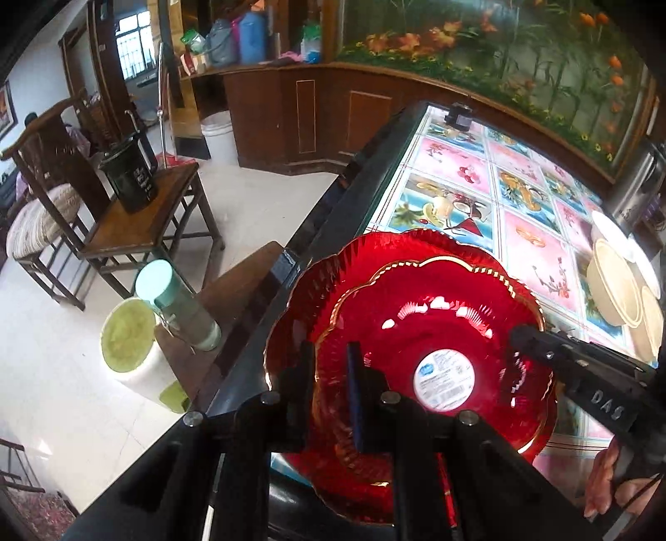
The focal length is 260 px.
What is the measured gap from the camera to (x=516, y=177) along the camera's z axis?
35.3 centimetres

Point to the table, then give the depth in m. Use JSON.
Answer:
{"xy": [537, 246], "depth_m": 0.256}

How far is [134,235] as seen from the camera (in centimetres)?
59.5

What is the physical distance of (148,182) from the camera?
2.131 feet

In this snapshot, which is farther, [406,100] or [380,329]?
[406,100]

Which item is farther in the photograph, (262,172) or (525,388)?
(262,172)

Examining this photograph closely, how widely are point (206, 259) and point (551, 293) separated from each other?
1248 millimetres

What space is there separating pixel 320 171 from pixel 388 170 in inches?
52.65

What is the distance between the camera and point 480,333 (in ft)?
0.567

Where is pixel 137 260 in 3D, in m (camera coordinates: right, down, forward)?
(-0.631, -0.070, 0.668)

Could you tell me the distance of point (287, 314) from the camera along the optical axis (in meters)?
0.149

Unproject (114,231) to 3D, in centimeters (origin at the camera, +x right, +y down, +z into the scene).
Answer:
(-70.6, -16.7, 60.9)

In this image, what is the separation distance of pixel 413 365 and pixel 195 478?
0.156 meters

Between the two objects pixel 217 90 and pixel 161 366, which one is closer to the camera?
pixel 161 366

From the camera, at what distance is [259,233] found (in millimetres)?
1232

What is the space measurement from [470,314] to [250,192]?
1484 millimetres

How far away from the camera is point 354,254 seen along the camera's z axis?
0.179m

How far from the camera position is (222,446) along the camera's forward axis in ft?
0.218
